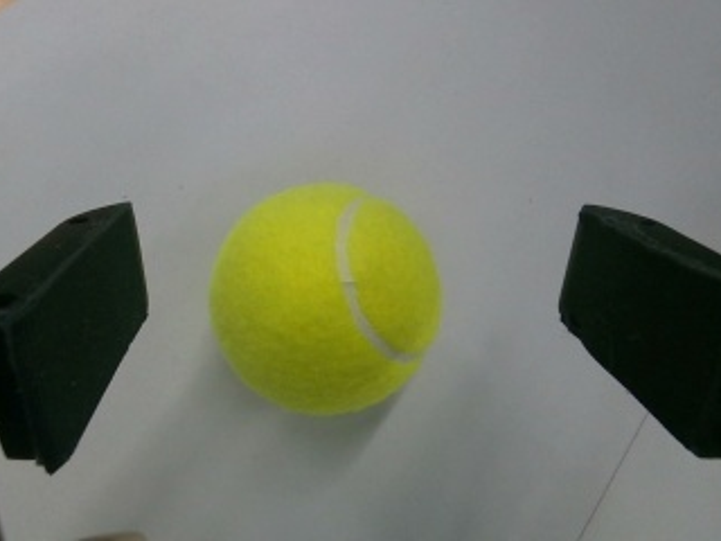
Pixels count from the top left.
The depth at the untouched tennis ball is 11.2 centimetres.
Edge to edge, the untouched tennis ball spans 5.8 centimetres.
